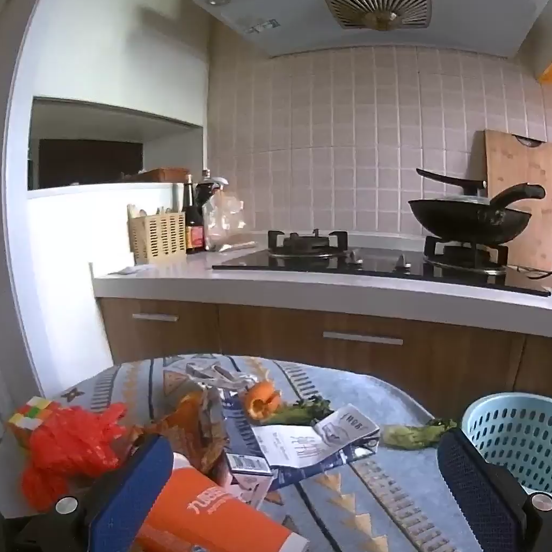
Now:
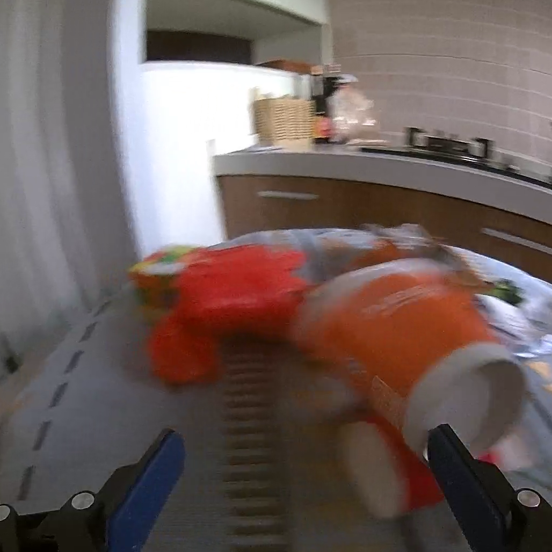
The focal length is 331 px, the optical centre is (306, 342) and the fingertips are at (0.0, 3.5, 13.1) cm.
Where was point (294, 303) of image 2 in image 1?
[121, 447]
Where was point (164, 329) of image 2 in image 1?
[28, 474]
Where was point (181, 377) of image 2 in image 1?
[44, 507]
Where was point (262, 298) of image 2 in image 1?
[84, 455]
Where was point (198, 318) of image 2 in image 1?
[45, 468]
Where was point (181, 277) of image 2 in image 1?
[35, 435]
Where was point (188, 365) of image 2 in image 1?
[46, 500]
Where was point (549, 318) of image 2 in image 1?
[345, 432]
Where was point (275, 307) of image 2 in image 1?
[93, 462]
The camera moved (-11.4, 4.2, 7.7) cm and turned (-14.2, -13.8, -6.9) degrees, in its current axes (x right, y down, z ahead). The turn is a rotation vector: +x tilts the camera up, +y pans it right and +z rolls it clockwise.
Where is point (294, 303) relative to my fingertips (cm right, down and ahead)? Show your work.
Same point in image 1: (121, 447)
Lens distortion: too large to triangulate
Depth ≈ 22.2 cm
Right of the camera = (x − centre x) × depth / focal length = (294 − 306) × 22.2 / 331 = -0.8 cm
Down from the camera = (y − centre y) × depth / focal length = (303 − 342) × 22.2 / 331 = -2.6 cm
From the fingertips = (right, down, depth) − fingertips = (-0.8, -2.6, 22.2) − (0.0, 3.5, 13.1) = (-0.8, -6.1, 9.1) cm
Between the fingers? no
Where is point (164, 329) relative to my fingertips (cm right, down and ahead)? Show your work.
Same point in image 1: (28, 474)
Lens distortion: too large to triangulate
Depth ≈ 20.6 cm
Right of the camera ≈ -9.4 cm
Down from the camera ≈ -0.8 cm
From the fingertips = (right, down, depth) − fingertips = (-9.4, -0.8, 20.6) − (0.0, 3.5, 13.1) = (-9.4, -4.3, 7.5) cm
Between the fingers? no
